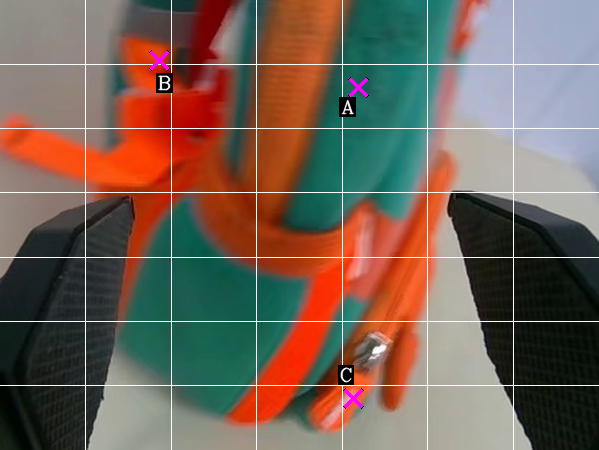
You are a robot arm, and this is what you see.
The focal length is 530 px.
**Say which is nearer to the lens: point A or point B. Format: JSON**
{"answer": "point A"}

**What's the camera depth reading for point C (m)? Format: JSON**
{"answer_m": 0.201}

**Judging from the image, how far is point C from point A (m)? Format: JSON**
{"answer_m": 0.134}

